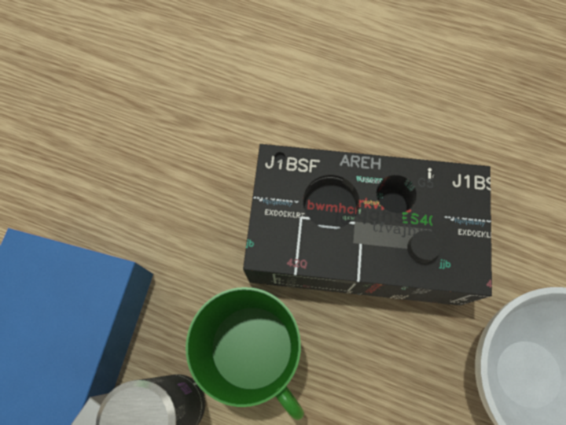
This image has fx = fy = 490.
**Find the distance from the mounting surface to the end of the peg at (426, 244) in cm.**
1.4 cm.

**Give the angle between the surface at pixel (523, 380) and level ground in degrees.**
0°.

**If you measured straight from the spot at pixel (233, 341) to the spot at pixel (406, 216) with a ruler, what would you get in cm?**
19.8 cm.

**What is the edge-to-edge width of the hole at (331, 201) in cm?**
4.9 cm.

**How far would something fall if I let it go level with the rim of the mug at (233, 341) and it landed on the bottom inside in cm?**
9.4 cm.

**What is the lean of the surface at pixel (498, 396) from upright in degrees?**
42°.

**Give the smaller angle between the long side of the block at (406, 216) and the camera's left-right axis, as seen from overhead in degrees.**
6°.

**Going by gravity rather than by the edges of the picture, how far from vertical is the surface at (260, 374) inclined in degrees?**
90°.

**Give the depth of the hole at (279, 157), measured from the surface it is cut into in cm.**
0.6 cm.

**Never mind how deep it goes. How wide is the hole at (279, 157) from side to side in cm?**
1.1 cm.

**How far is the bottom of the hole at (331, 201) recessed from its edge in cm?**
2.1 cm.

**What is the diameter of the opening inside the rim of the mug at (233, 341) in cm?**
8.4 cm.

